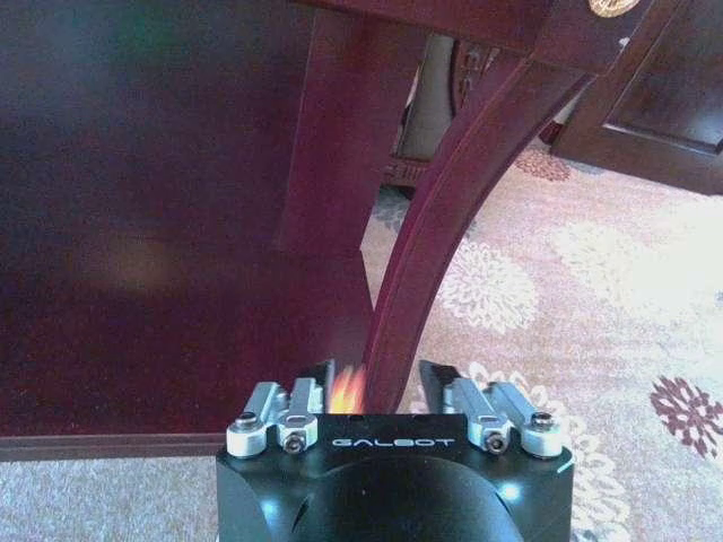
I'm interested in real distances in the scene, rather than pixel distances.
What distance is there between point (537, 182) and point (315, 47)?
1230 mm

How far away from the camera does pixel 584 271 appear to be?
132.2 cm

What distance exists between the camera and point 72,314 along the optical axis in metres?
0.736

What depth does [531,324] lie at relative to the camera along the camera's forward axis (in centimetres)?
110.2

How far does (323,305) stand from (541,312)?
1.996 feet

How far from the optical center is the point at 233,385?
2.348 ft

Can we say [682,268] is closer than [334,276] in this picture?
No

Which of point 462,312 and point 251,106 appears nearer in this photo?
point 251,106

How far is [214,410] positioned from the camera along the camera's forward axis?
2.227 ft

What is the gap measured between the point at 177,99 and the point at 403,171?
68.5 cm

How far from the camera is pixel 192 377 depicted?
70.9 cm

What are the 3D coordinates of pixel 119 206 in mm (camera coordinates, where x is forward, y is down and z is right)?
(789, -120, -426)

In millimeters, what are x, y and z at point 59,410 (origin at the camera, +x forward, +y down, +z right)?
(627, 198, -426)

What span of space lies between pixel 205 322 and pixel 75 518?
0.333 m

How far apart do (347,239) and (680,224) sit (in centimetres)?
148.3

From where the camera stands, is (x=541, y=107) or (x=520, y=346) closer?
(x=541, y=107)

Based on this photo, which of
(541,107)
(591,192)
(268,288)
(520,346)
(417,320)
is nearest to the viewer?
(541,107)

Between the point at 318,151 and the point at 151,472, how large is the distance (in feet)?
1.938

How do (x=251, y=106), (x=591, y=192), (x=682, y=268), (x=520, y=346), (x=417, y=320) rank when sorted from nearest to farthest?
(x=417, y=320)
(x=251, y=106)
(x=520, y=346)
(x=682, y=268)
(x=591, y=192)

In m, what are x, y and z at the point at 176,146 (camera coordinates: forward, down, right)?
(0.738, -0.213, -0.301)

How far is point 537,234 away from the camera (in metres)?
1.406

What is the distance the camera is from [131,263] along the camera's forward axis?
2.698 ft

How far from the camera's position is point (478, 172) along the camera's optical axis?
16.94 inches
